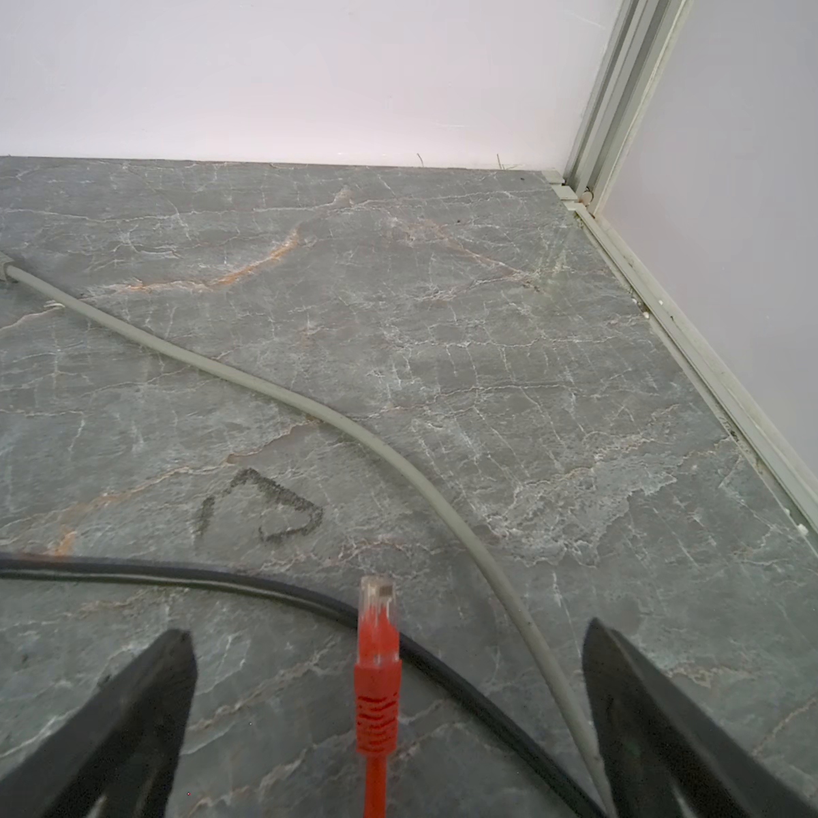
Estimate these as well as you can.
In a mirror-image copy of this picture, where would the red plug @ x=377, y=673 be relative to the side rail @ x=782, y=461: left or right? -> Right
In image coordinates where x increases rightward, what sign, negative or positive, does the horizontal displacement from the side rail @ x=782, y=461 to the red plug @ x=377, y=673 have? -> Negative
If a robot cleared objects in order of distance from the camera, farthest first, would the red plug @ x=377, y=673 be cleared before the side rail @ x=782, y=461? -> No
